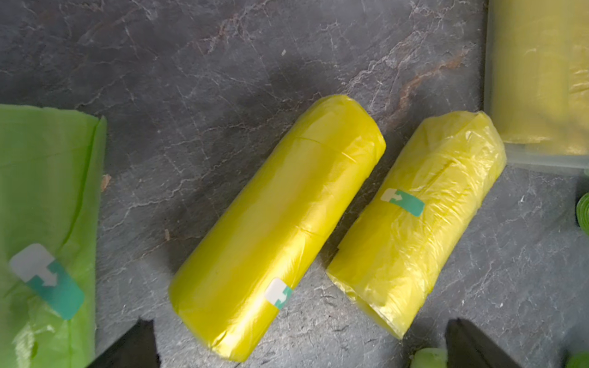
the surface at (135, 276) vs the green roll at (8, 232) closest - The green roll at (8, 232).
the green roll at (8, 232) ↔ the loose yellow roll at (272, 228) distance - 9.6 cm.
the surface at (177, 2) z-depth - 16.4 cm.
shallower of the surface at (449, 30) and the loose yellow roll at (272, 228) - The loose yellow roll at (272, 228).
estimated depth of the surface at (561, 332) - 33.2 cm.
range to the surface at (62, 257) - 11.6 cm.
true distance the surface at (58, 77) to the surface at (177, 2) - 6.8 cm.
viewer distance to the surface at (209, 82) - 17.3 cm.
